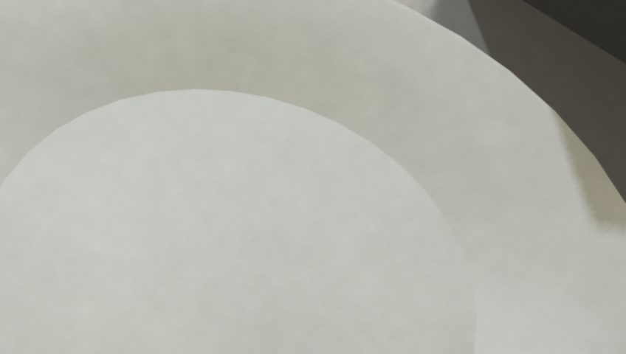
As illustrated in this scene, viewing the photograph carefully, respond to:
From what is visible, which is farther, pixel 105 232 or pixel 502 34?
pixel 502 34

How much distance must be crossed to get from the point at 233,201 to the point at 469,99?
0.095m

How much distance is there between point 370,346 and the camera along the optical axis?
11.42 inches

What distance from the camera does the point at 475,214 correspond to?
33.0cm

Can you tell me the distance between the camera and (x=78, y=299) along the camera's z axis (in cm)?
27.8

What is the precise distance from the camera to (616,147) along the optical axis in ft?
1.251

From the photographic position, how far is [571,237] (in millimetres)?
323

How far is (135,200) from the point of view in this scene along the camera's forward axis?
1.000 feet

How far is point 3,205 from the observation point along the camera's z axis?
29.2 centimetres

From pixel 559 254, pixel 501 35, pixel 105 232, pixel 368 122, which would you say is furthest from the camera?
pixel 501 35

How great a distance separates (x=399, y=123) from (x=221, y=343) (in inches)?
4.31

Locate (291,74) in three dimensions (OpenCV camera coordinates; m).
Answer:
(-0.007, -0.036, 0.354)

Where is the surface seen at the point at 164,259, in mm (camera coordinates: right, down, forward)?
(-43, 24, 293)

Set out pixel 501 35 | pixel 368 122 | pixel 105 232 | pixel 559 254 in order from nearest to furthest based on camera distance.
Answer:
pixel 105 232, pixel 559 254, pixel 368 122, pixel 501 35

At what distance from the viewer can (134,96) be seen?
0.333 metres

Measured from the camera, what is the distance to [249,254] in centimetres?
30.2

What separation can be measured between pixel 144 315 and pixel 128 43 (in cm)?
10.4

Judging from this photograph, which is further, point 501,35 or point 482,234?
point 501,35

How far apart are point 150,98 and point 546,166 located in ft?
0.435

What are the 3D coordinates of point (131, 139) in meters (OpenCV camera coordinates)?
(-0.057, -0.012, 0.321)

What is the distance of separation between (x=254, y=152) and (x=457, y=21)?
124mm
